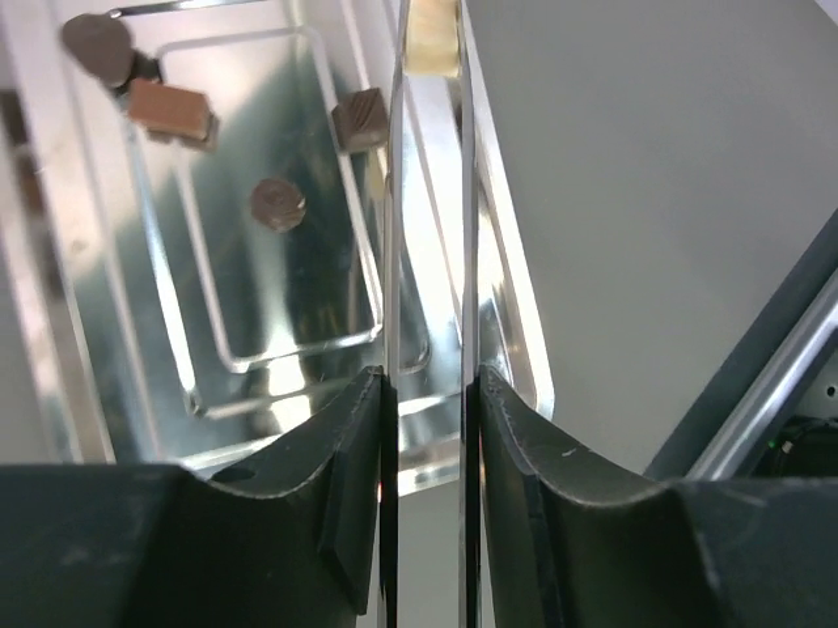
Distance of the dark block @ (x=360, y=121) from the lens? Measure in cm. 28.1 centimetres
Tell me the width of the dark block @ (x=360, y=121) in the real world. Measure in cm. 3.0 centimetres
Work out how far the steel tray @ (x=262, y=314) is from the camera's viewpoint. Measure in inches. 10.8 inches
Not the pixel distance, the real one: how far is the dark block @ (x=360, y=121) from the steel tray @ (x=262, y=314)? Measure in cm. 11.9 centimetres
